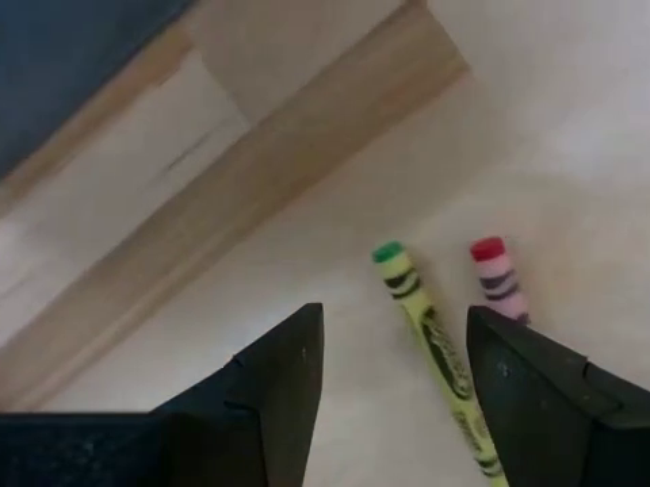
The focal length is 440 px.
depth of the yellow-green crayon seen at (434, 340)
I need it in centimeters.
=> The camera is 11.7cm from the yellow-green crayon seen at (434, 340).
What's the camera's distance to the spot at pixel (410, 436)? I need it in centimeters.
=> Roughly 13.1cm.
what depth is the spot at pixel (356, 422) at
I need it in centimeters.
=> I'd estimate 13.3cm.
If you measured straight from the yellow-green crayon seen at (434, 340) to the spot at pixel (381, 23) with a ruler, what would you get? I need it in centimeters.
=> Close to 8.1cm.
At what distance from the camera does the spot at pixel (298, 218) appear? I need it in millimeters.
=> That's 120mm.
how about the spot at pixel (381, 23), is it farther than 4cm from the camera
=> yes
